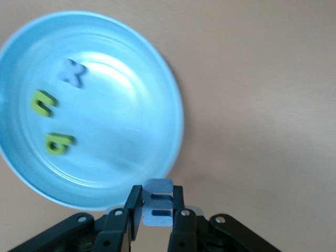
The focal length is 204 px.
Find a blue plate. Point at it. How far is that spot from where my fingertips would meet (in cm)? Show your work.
Where the fingertips would meet: at (156, 205), depth ~ 16.4 cm
Blue plate: at (121, 115), depth ~ 22.1 cm
Ahead = object depth - fingertip depth = 22.1 - 16.4 = 5.7 cm
Right of the fingertips ~ -4.2 cm
Down from the fingertips ~ -7.6 cm
Distance = sqrt(ahead**2 + right**2 + down**2) = sqrt(5.7**2 + (-4.2)**2 + (-7.6)**2) = 10.4 cm
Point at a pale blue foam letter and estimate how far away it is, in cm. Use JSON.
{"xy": [157, 205], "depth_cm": 15.1}
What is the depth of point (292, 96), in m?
0.209
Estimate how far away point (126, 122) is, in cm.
22.2
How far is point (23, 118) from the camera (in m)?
0.226
